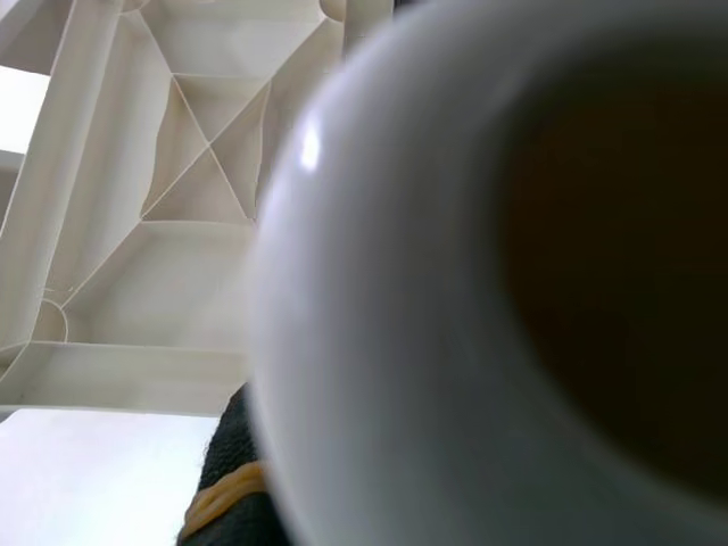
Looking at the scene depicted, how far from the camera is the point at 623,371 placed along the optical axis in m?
0.104

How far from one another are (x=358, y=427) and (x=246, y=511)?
3.5 cm

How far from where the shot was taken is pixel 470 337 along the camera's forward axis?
92mm

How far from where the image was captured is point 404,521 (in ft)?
0.279

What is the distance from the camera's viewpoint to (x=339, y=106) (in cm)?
16.1

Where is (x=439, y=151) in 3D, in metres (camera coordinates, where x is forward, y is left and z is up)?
(0.115, -0.019, 0.029)

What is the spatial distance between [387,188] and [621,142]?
69mm

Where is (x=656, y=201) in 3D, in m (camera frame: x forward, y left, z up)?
(0.117, -0.075, 0.017)

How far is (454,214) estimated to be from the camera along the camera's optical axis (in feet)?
0.347

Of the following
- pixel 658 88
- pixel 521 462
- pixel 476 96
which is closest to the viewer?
pixel 521 462

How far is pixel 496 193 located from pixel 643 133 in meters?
0.059

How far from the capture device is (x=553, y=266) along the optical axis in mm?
104

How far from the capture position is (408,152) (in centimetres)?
11.9

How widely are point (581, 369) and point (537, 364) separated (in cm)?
1.2

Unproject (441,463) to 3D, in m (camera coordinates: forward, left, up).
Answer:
(0.083, -0.014, -0.035)

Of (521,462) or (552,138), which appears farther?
(552,138)

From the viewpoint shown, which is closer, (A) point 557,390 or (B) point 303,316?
(A) point 557,390

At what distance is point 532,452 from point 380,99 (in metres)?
0.104

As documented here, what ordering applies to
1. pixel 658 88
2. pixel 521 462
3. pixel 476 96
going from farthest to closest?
pixel 658 88 > pixel 476 96 > pixel 521 462

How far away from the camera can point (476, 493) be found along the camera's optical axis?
77 mm

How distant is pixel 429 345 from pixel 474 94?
0.065m

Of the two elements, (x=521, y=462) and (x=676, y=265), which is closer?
(x=521, y=462)

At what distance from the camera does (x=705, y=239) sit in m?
0.113
